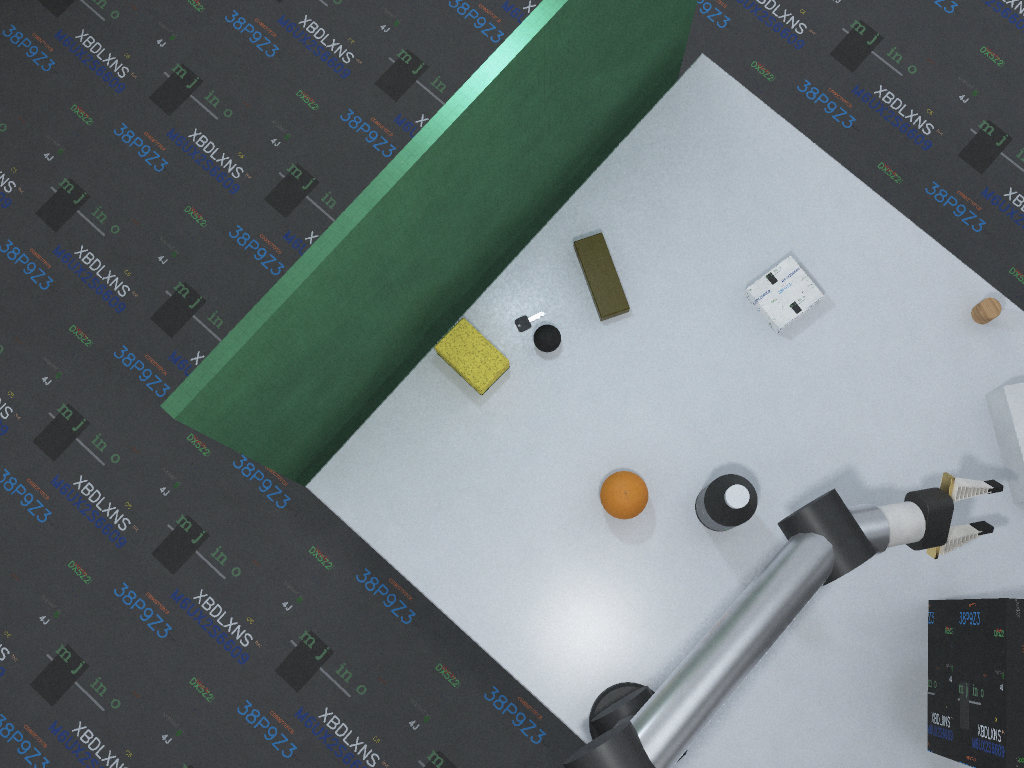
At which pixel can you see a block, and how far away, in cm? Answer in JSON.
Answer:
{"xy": [601, 276], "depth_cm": 181.4}

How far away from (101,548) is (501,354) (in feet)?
4.178

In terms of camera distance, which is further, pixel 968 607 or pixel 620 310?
pixel 620 310

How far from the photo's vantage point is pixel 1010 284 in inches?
106.34

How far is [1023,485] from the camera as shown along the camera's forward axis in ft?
5.639

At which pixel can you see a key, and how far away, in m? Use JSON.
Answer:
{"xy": [527, 321], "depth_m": 1.826}

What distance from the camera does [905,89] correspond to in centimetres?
278.5

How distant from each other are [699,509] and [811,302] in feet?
1.112

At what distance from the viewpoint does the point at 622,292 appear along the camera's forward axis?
1809mm

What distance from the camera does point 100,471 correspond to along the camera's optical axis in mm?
2679

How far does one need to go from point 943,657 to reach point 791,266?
0.572m

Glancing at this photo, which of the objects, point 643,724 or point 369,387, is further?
point 369,387

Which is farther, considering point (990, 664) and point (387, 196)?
point (990, 664)

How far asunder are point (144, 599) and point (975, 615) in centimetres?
172.3

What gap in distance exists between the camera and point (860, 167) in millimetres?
2756

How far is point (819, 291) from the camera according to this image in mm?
1796

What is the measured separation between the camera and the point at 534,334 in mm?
1799

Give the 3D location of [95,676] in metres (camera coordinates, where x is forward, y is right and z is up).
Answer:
(2.604, -0.858, -0.603)

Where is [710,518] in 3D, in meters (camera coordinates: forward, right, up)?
(1.677, 0.263, -0.178)
